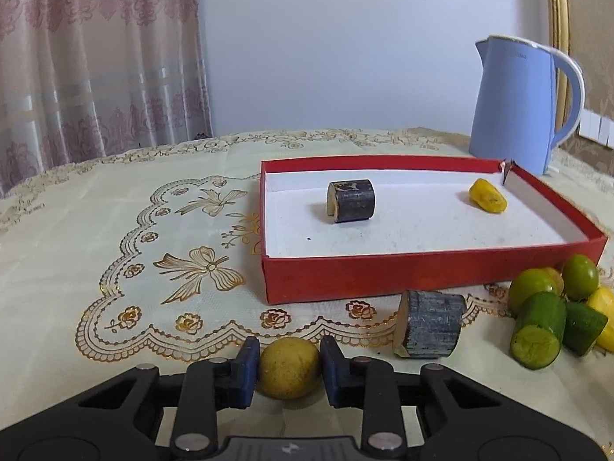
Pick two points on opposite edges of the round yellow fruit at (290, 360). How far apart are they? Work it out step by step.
Physical size ~ 2.8 cm
Opposite edges: (287, 400), (292, 336)
Size in pixels = sqrt((292 - 287)**2 + (400 - 336)**2) = 64 px
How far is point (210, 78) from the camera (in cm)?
115.0
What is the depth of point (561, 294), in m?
0.185
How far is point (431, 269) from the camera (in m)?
0.195
